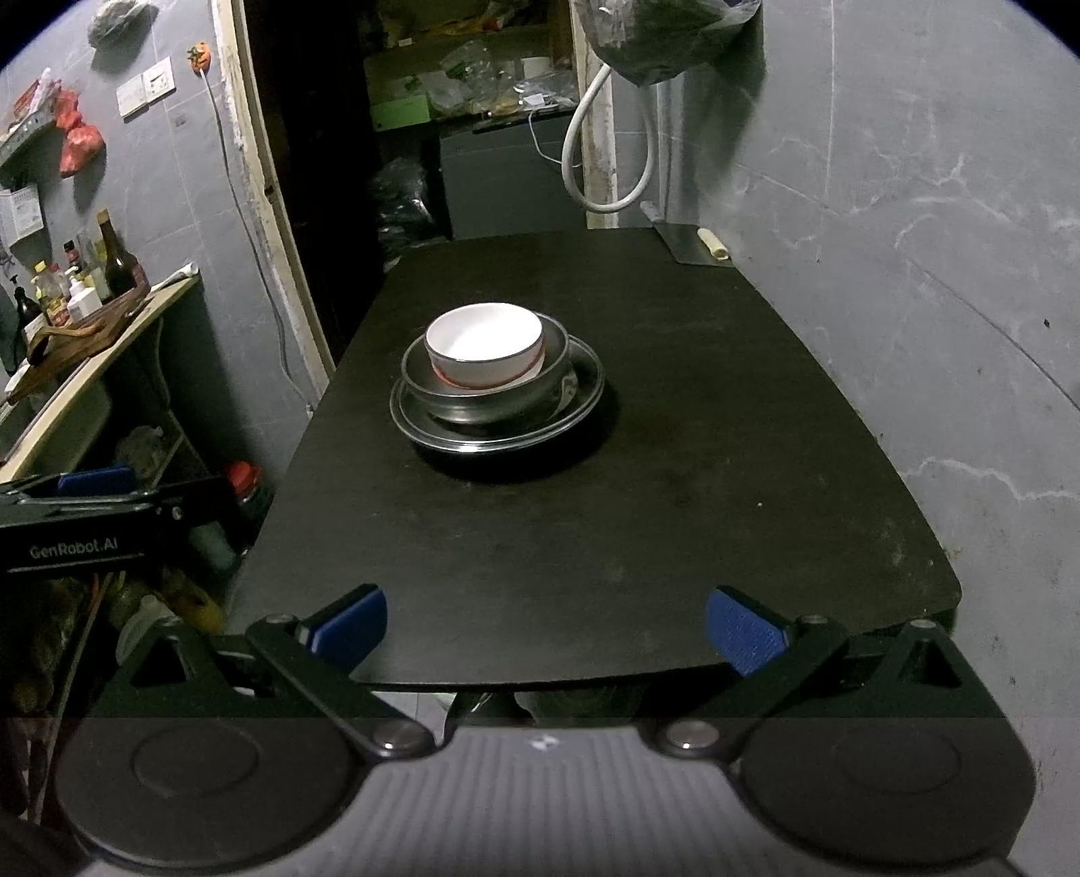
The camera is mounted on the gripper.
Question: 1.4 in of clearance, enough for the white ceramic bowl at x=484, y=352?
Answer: no

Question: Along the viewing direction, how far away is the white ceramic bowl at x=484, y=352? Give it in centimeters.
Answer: Estimated at 33.0 cm.

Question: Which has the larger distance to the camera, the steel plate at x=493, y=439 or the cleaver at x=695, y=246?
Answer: It's the cleaver.

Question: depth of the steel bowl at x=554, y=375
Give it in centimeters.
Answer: The steel bowl at x=554, y=375 sits about 33.9 cm away.

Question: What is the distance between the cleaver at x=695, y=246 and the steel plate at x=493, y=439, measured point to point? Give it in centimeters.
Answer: Just about 49.4 cm.

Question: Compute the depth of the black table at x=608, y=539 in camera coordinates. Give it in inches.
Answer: I'd estimate 11.5 in.

